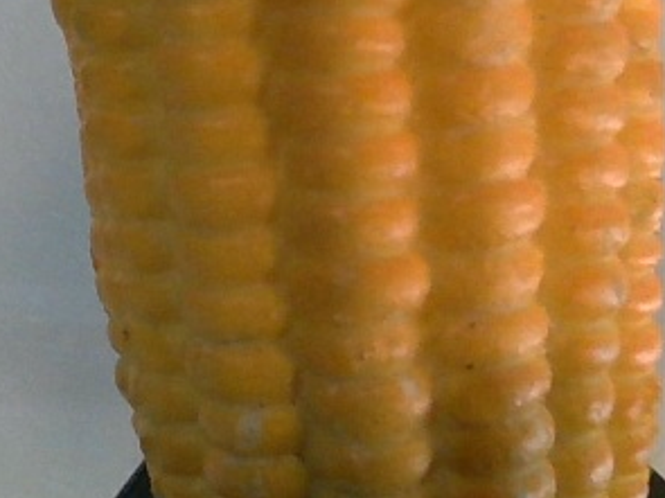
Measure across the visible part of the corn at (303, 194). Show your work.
Physical size ≈ 4.1 cm
Endpoints: (90, 201), (658, 184)
Size in pixels = √((658 − 90)² + (201 − 184)²) = 568 px
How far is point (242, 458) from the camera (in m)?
0.061
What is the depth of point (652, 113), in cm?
6.4
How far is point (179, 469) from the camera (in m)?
0.064
